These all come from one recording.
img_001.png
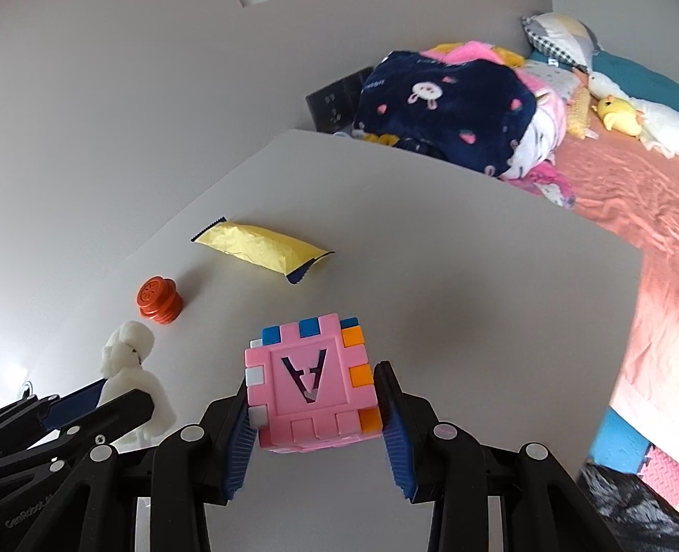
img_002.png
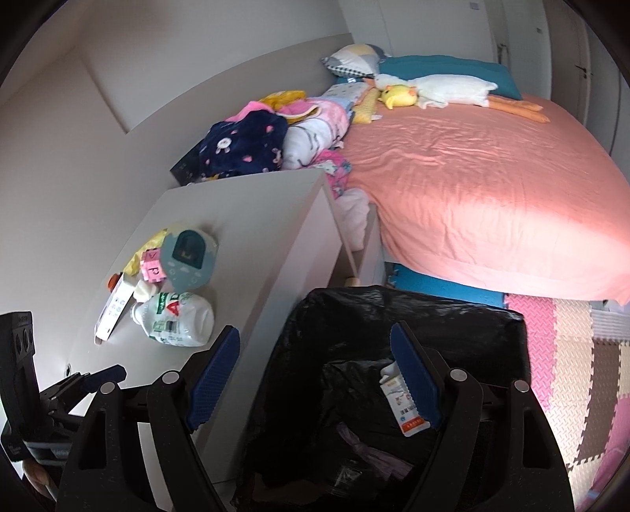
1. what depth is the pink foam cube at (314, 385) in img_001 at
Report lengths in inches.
4
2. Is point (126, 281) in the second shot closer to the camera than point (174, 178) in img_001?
yes
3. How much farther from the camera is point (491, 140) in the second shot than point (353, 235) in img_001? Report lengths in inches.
18
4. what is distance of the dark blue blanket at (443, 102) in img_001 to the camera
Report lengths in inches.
15
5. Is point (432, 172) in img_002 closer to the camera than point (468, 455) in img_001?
no
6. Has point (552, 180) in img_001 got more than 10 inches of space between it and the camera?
yes
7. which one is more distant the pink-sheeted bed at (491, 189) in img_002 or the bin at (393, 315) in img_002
pink-sheeted bed
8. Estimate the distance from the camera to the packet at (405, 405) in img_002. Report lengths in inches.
14
